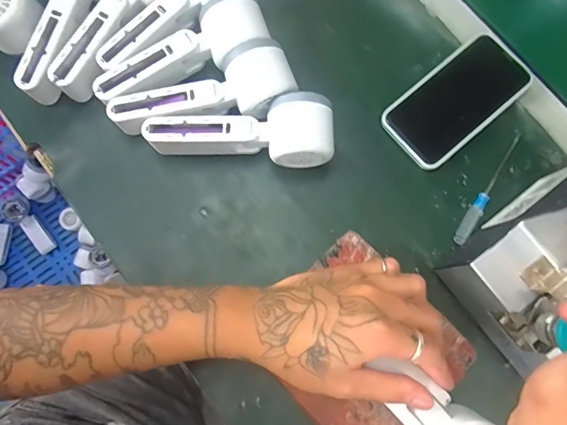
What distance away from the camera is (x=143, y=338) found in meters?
0.303

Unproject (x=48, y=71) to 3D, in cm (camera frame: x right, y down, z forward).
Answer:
(-20.6, -12.4, 38.4)

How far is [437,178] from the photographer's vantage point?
0.421m

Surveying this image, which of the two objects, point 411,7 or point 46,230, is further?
point 46,230

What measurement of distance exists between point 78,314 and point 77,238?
2.873 feet

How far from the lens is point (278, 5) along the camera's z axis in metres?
0.451

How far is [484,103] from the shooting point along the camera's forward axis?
0.421 meters

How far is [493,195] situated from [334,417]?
0.833 ft

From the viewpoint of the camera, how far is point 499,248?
13.03 inches

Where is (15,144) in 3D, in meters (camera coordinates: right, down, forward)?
(-0.600, -0.153, 0.977)

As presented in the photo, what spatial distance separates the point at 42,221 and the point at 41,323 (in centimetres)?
94.3

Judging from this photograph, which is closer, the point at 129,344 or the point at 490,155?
the point at 129,344

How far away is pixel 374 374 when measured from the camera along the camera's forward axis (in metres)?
0.302

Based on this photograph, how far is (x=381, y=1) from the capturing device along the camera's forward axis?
1.486 feet

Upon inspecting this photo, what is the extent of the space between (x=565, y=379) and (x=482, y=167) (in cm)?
25.0

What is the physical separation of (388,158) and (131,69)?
251 mm

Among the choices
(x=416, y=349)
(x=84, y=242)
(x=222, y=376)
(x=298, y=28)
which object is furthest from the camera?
(x=84, y=242)

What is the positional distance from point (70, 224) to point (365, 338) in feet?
3.271

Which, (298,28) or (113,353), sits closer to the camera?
(113,353)

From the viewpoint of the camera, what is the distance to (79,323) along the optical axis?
0.305 m

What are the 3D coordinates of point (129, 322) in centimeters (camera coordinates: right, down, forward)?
(-10.8, 7.7, 30.7)

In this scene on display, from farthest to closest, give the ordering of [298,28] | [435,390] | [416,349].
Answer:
[298,28], [435,390], [416,349]

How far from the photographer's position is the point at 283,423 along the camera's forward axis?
14.47 inches
